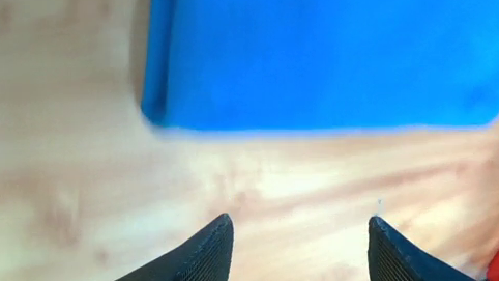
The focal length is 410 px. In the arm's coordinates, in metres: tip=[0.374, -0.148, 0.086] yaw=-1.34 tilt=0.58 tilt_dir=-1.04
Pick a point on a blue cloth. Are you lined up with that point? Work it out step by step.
Blue cloth: pixel (293, 24)
Where the gripper would land: (220, 129)
Error right in the image ≈ 0.025 m
Error up in the image ≈ 0.056 m
Image right, in the arm's axes = (cos(yaw), sin(yaw)) = (cos(-1.34), sin(-1.34)) = (0.229, -0.973)
Image up, in the arm's axes = (-sin(yaw), cos(yaw)) = (0.973, 0.229)
Move = error right × image right + error up × image up = 0.025 × (0.229, -0.973) + 0.056 × (0.973, 0.229) = (0.060, -0.012) m
Target = tip + move = (0.374, -0.148) + (0.060, -0.012) = (0.434, -0.160) m
Length of the move = √(0.060² + (-0.012)²) = 0.061 m
Lined up (within 0.02 m)? 0.061 ≥ 0.02, so no
